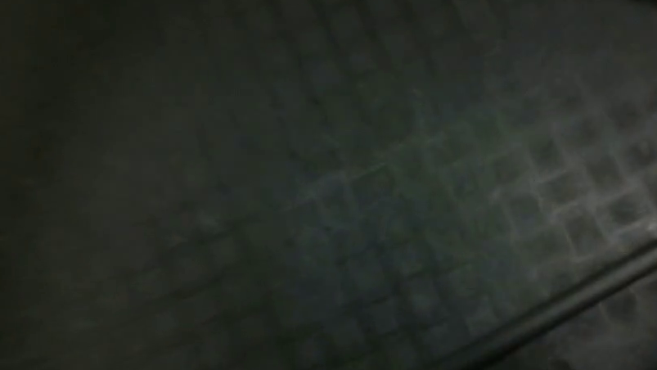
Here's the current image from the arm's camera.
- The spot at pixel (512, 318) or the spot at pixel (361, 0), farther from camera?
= spot at pixel (361, 0)
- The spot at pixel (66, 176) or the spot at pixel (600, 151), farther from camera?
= spot at pixel (66, 176)
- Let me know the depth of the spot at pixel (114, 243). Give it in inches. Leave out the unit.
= 7.9
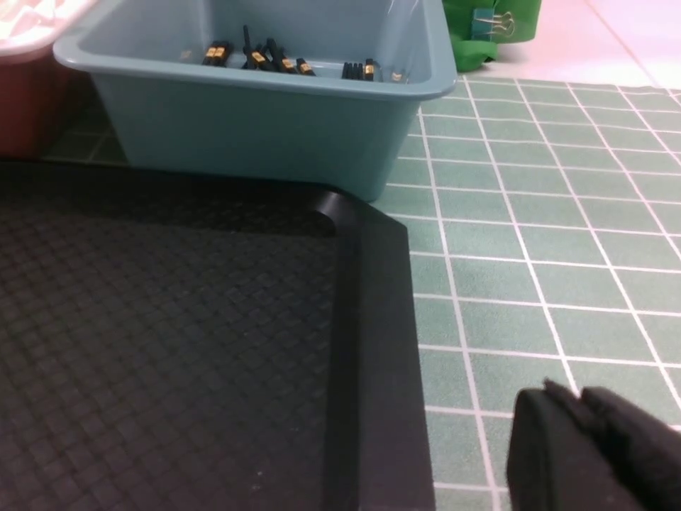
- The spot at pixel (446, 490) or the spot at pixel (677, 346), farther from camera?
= spot at pixel (677, 346)
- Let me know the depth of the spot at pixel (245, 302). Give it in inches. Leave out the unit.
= 12.7
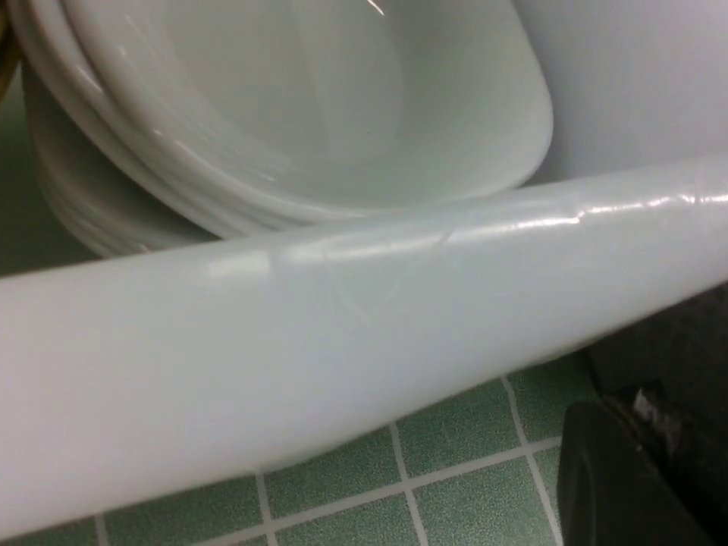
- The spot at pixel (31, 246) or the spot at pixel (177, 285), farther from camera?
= spot at pixel (31, 246)
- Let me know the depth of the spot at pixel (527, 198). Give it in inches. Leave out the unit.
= 4.5
